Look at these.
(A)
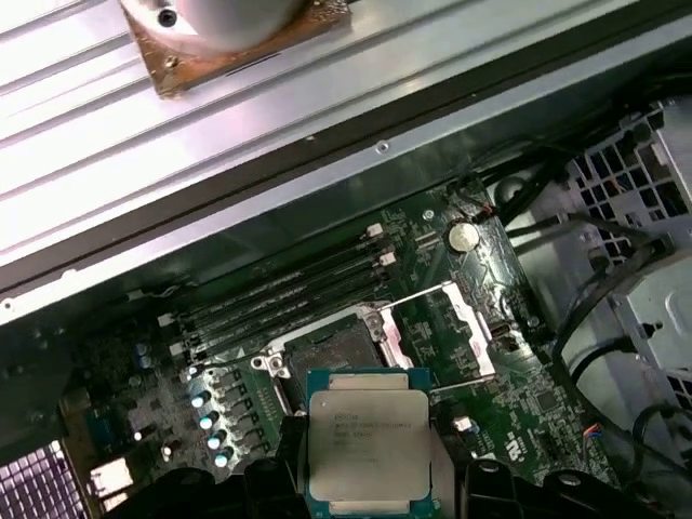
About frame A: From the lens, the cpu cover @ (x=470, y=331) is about 248 mm away.
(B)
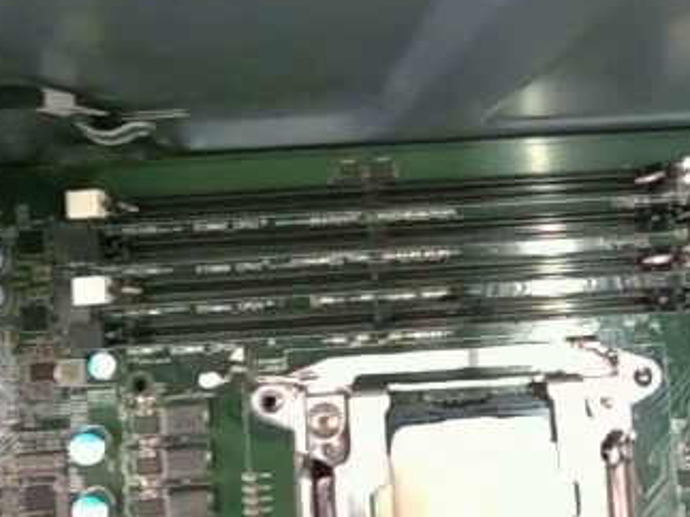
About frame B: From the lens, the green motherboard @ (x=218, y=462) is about 207 mm away.
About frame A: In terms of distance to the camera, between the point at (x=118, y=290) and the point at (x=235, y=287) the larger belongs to the point at (x=235, y=287).
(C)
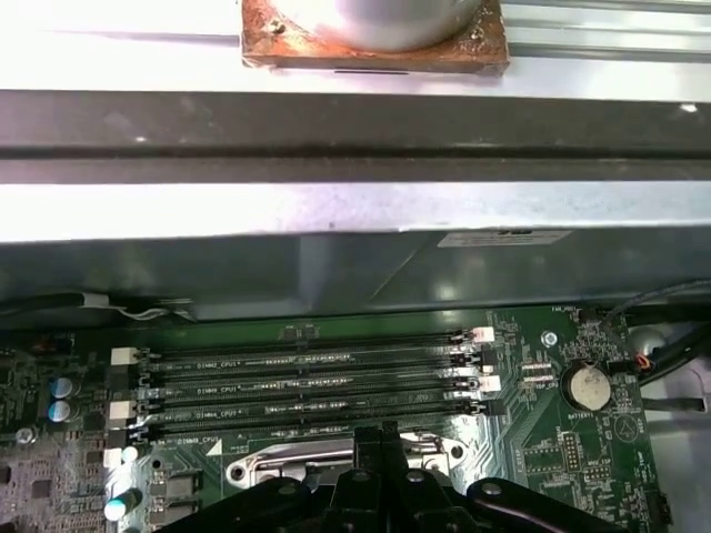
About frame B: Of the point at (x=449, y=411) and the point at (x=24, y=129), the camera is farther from the point at (x=449, y=411).
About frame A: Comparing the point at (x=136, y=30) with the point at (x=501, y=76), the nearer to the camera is the point at (x=501, y=76).
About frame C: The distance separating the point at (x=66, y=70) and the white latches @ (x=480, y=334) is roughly 251 mm.
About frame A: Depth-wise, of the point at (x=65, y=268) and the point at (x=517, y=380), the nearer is the point at (x=65, y=268).
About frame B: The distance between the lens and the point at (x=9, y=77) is 151 mm.
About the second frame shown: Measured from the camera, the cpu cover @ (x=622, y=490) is 214 mm away.
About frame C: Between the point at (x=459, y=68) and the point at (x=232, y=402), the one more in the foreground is the point at (x=232, y=402).
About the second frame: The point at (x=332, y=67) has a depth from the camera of 164 mm.
